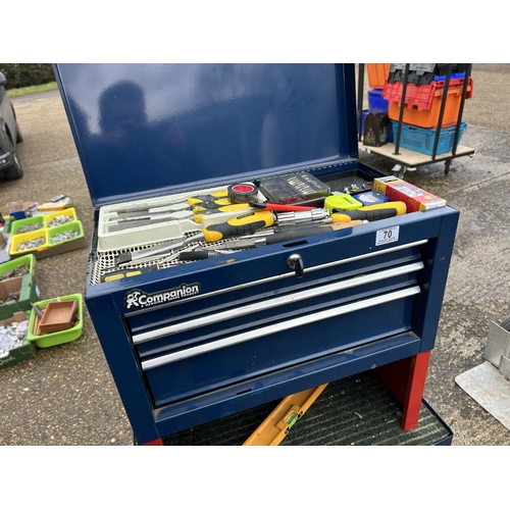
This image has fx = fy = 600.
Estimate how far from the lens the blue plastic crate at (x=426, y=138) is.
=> ~3.84 m
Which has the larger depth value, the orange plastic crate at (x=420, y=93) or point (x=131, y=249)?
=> The orange plastic crate at (x=420, y=93)
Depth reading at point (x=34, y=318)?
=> ~2.65 m
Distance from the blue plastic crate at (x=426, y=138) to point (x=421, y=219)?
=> ~2.46 m
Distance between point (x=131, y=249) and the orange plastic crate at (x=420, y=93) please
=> ~2.56 m
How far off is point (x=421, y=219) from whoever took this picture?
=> ~1.57 m
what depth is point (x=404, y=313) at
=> ~1.75 m
